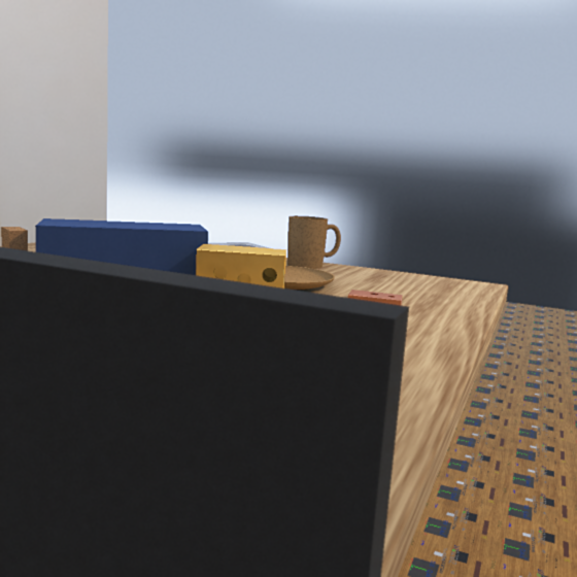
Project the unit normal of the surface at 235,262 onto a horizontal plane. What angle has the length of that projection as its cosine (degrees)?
0
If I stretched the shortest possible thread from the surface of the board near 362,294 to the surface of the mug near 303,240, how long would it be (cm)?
23.1
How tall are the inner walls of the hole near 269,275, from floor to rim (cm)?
4.0
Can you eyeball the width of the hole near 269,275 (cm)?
2.0
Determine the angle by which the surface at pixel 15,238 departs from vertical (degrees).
0
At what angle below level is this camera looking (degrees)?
11
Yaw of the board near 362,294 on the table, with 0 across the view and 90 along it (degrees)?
13
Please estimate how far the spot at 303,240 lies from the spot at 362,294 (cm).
26.8
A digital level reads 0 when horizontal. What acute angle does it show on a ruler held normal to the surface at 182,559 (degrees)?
0
